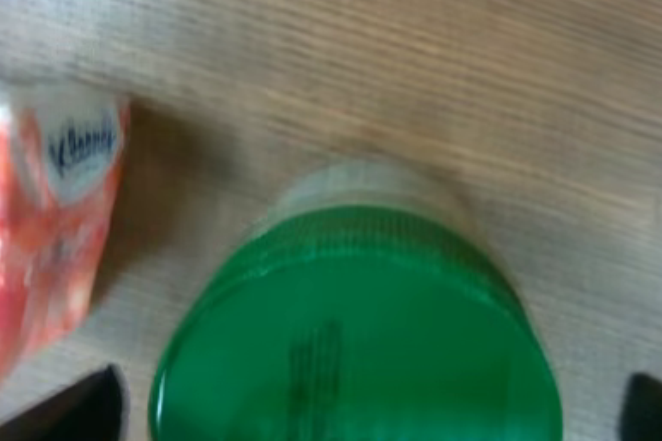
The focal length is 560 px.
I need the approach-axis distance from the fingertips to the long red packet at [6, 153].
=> About 3.1 centimetres.
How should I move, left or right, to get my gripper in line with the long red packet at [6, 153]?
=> Easy: left.
